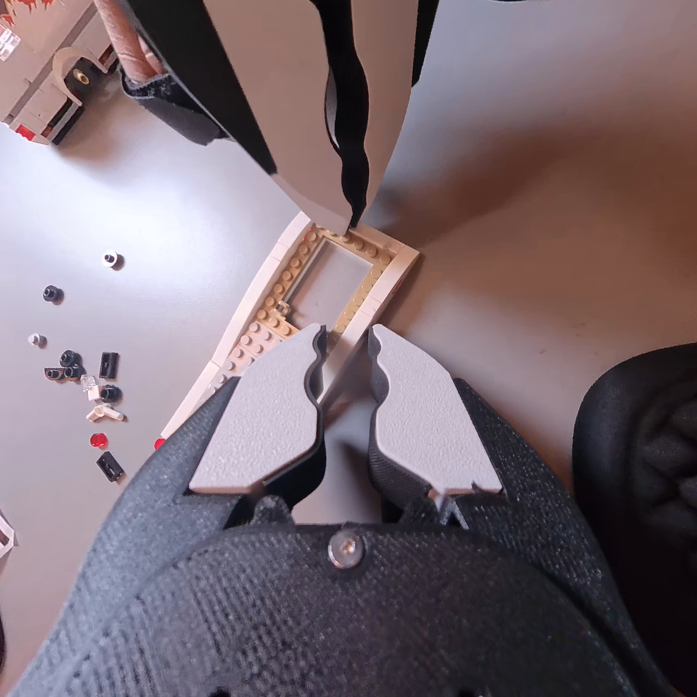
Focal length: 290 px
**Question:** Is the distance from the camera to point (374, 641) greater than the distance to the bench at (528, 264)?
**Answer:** no

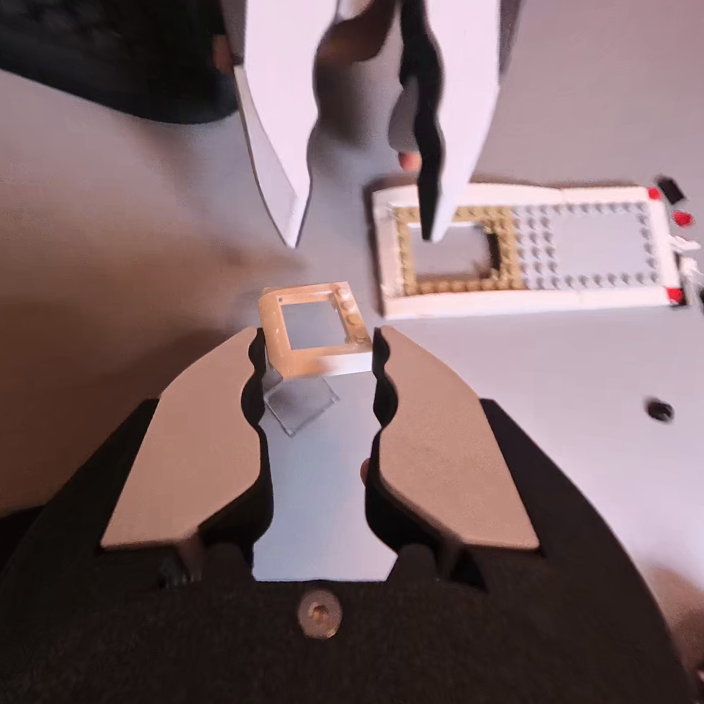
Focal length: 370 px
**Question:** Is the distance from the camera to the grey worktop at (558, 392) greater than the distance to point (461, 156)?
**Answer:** yes

